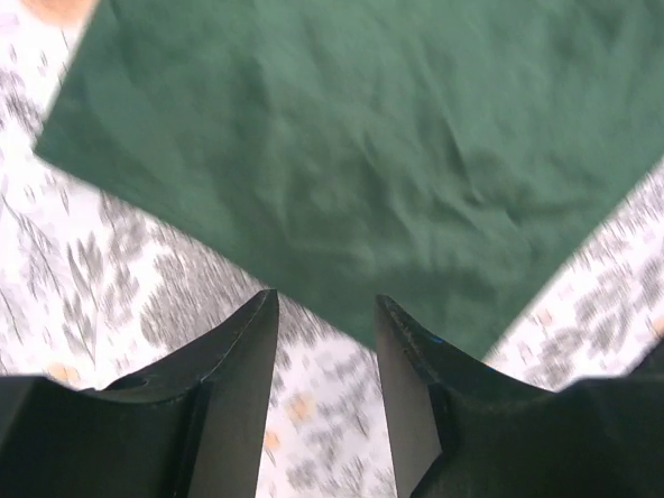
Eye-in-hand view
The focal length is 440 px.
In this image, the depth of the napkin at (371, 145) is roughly 198 millimeters.
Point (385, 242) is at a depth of 212 millimeters.
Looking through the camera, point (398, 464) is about 101 millimeters away.
